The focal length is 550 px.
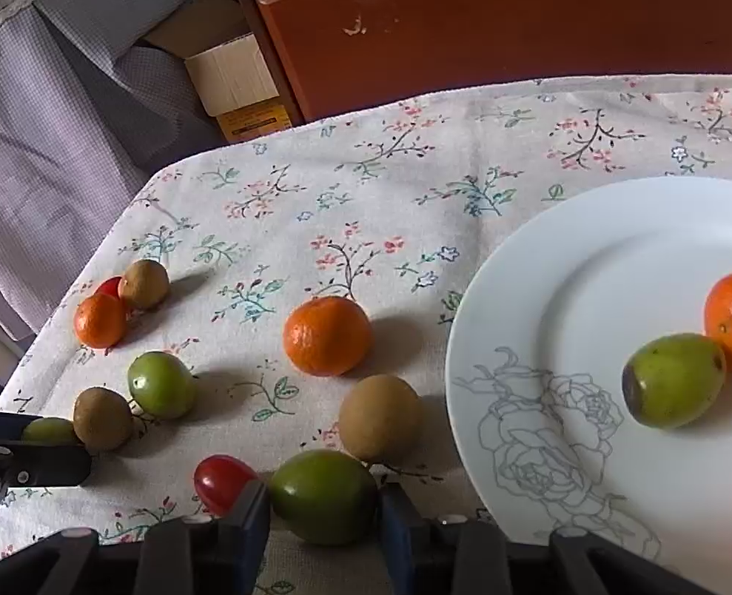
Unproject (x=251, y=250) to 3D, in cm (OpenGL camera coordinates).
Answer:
(-6.3, 2.7, -30.3)

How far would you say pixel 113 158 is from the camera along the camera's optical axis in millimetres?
499

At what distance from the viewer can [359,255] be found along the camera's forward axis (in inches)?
10.53

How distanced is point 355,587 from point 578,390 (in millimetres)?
95

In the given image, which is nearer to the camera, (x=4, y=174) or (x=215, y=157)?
(x=215, y=157)

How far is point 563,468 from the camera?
14.7 centimetres

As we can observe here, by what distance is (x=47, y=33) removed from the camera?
42.8 cm

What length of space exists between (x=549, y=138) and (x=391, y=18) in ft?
0.419

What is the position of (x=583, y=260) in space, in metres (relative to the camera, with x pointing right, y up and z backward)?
(0.088, 0.017, -0.212)

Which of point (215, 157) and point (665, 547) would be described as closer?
point (665, 547)

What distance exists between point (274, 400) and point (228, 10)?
64.9cm

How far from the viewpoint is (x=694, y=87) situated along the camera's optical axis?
0.977ft

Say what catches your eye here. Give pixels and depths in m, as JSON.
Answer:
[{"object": "red tomato", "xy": [221, 481], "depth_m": 0.172}, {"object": "flowery tablecloth", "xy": [328, 195], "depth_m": 0.322}, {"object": "white plate", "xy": [551, 283], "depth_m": 0.206}]

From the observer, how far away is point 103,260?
34.4cm

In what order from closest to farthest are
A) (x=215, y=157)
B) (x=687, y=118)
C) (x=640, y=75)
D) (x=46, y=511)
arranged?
(x=46, y=511), (x=687, y=118), (x=640, y=75), (x=215, y=157)

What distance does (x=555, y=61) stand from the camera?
1.059ft

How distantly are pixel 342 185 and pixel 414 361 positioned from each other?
0.149 meters

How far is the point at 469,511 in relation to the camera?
0.157 metres
